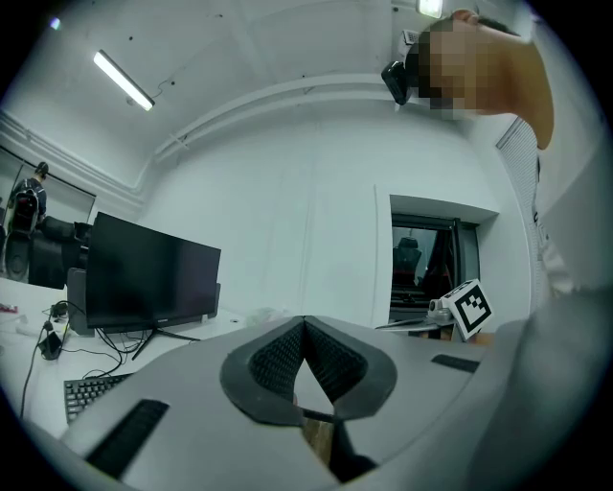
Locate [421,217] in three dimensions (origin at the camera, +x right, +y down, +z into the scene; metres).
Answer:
(1.032, -0.252, 1.063)

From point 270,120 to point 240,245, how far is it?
68.44 inches

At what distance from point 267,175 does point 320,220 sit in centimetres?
72.3

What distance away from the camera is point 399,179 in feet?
3.218

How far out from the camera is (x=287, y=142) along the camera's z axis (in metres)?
1.359

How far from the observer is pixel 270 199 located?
1223mm

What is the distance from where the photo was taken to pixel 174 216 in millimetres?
1636

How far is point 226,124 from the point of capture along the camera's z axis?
1388 mm

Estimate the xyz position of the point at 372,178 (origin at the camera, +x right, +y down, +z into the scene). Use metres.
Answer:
(0.537, -0.536, 1.038)

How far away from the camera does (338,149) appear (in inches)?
46.43

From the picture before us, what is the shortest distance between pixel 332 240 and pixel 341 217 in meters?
0.185

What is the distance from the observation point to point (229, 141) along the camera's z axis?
1690mm

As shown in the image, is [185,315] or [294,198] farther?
[294,198]

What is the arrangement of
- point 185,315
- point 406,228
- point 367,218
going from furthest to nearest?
point 406,228
point 367,218
point 185,315

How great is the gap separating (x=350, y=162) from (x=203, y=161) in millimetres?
2105

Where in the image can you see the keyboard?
(88, 393)

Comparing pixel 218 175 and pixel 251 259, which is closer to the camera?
pixel 251 259

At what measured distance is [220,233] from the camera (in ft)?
4.271
